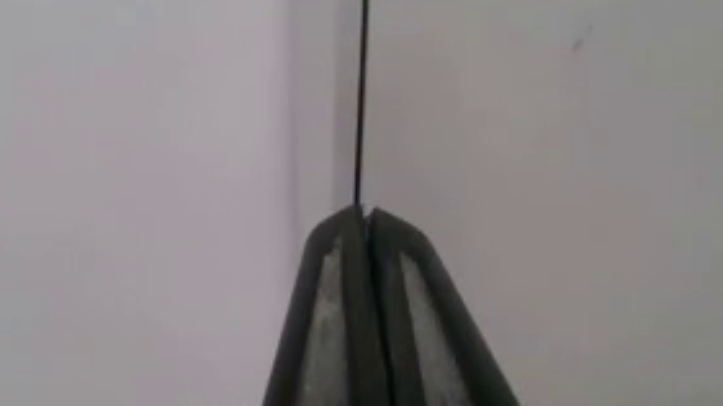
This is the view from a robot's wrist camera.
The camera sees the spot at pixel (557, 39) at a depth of 311 millimetres.
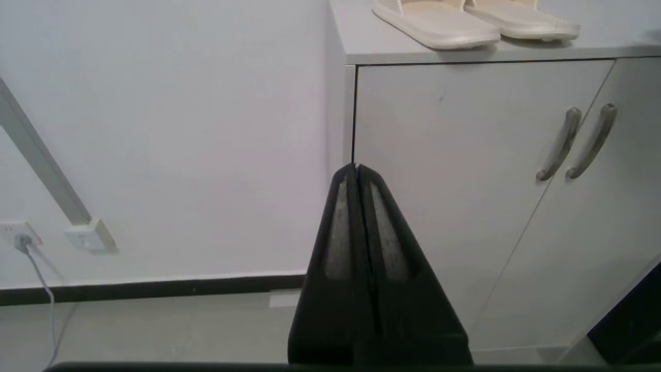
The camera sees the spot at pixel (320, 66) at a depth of 505 millimetres.
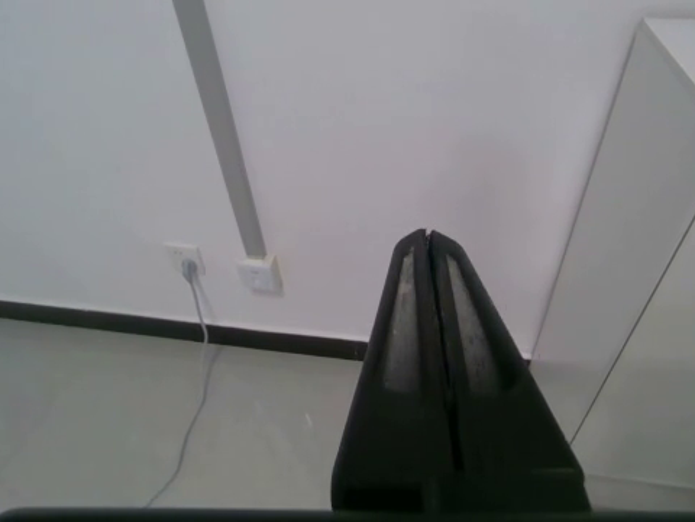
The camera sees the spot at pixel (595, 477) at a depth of 724 millimetres.
